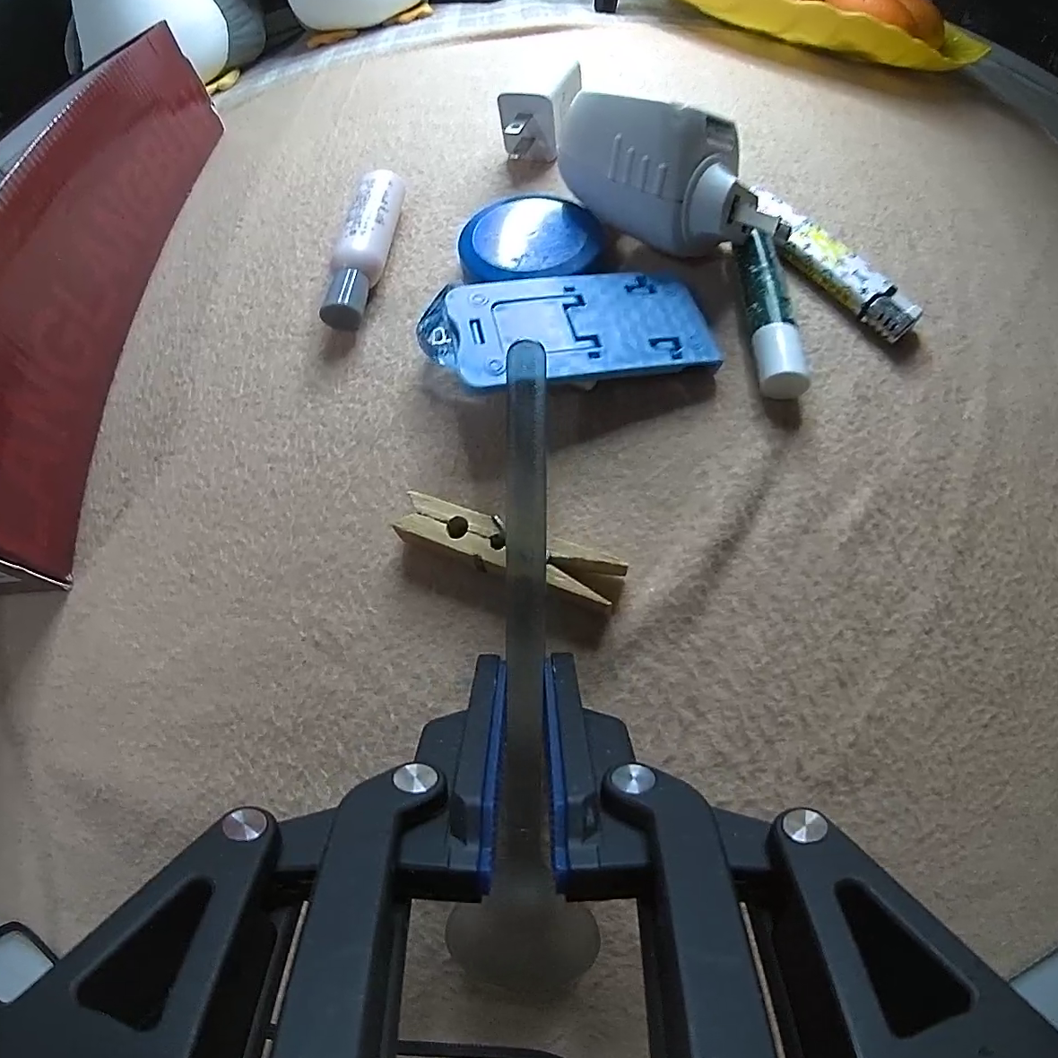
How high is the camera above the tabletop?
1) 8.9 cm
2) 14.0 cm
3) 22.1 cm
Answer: 2) 14.0 cm
